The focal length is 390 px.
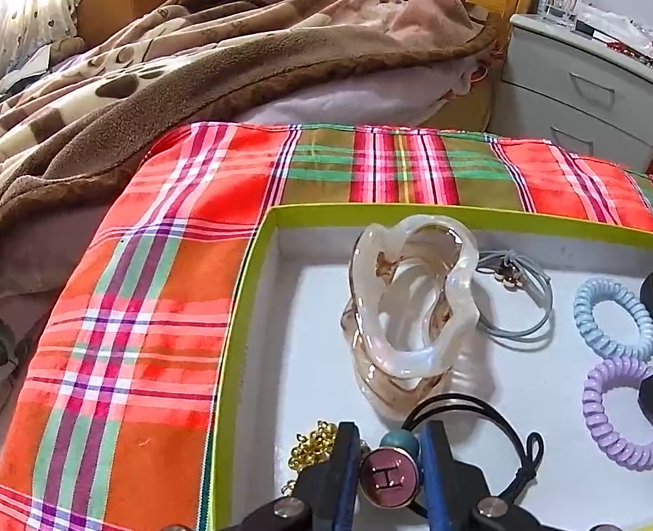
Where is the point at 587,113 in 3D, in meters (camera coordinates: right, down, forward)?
(0.536, -0.362, 0.651)

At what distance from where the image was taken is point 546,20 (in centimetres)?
63.8

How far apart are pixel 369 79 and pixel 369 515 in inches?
19.88

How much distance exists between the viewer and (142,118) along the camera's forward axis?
0.356 m

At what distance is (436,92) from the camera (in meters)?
0.592

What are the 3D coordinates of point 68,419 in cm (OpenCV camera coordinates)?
(-12.1, 6.1, 13.7)

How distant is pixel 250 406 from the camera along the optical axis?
130 millimetres

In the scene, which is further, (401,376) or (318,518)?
(401,376)

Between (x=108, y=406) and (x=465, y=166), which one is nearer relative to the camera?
(x=108, y=406)

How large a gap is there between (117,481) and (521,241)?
219 mm

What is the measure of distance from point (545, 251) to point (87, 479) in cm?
24.6

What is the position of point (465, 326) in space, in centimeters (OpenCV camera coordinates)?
(4.5, 1.9, 11.7)

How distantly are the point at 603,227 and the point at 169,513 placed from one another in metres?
0.247

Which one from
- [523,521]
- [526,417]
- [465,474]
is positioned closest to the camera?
[523,521]

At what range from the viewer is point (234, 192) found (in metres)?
0.235

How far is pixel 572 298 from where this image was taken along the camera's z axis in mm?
172

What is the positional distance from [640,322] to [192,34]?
96.8 centimetres

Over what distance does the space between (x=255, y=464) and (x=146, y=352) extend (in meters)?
0.077

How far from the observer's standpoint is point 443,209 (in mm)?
177

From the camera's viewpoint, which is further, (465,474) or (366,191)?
(366,191)

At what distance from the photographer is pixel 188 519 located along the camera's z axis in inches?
4.32

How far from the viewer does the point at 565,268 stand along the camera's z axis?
0.187m

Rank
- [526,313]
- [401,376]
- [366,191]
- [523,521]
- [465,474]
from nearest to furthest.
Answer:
[523,521] < [465,474] < [401,376] < [526,313] < [366,191]
